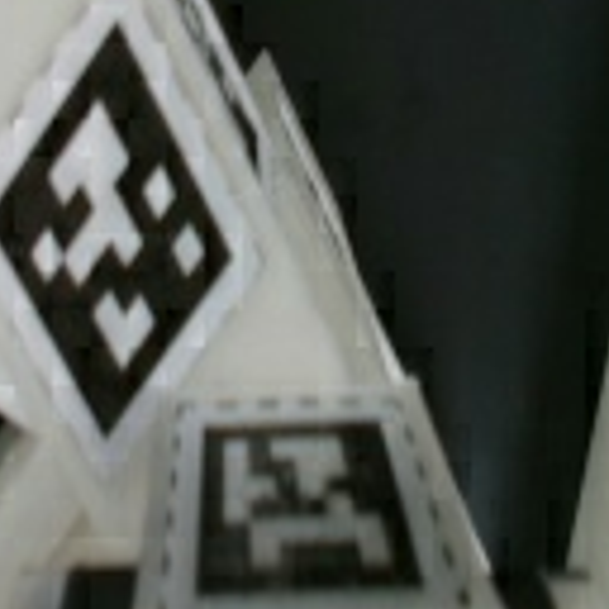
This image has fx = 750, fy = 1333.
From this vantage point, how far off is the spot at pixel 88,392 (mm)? ~86 millimeters
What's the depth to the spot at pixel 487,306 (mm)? ~199 millimeters
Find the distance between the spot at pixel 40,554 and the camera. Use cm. ~9.9 centimeters
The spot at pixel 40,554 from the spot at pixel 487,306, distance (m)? ~0.131 meters
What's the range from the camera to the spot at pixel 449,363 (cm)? ~20.1 centimeters
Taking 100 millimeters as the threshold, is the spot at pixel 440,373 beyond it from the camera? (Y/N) Y
